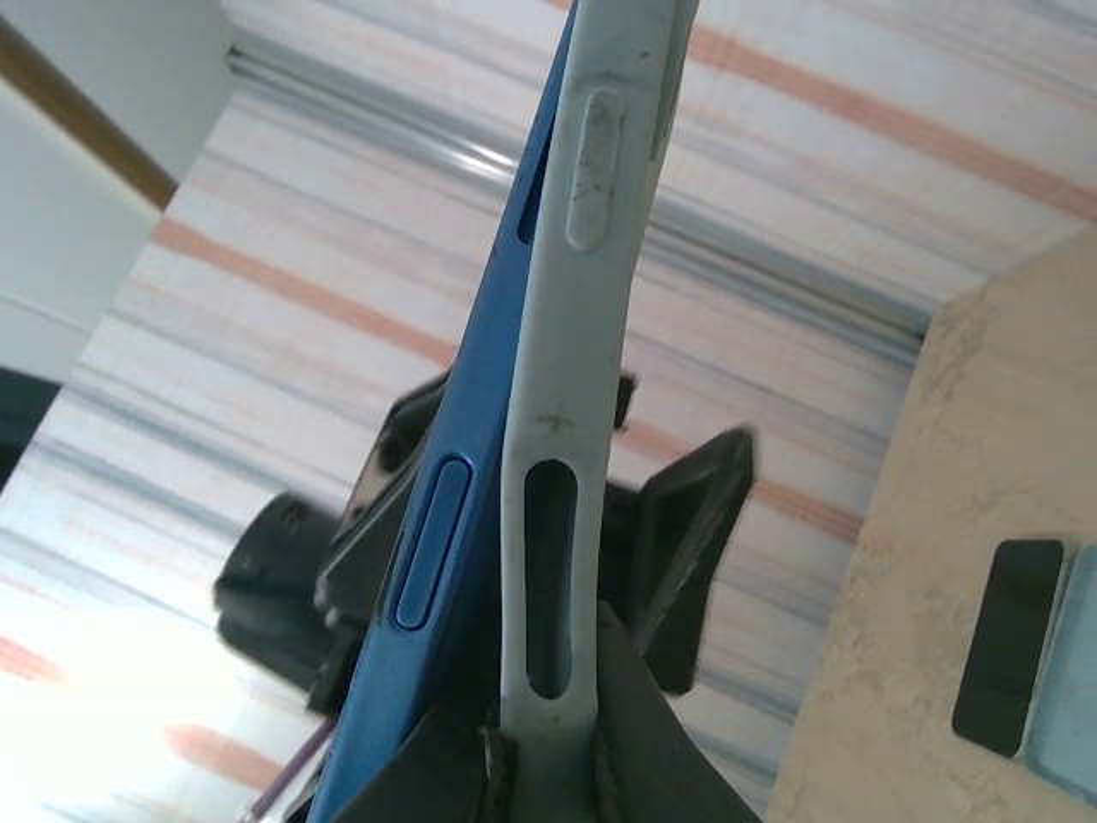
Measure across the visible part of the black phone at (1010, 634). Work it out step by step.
Real span: about 14.3 cm
Edge pixels: (983, 745), (1034, 541)
Span in the image = sqrt((1034 - 983)^2 + (745 - 541)^2) = 210 px
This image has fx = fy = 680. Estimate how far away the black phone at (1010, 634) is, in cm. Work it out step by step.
Depth = focal length * real span / span in the image = 680 * 14.3 / 210 = 46.3 cm
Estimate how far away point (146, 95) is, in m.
2.024
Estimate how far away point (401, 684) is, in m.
0.081
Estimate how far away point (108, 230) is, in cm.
232.5
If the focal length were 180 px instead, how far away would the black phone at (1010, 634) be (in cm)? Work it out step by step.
Depth = focal length * real span / span in the image = 180 * 14.3 / 210 = 12.3 cm
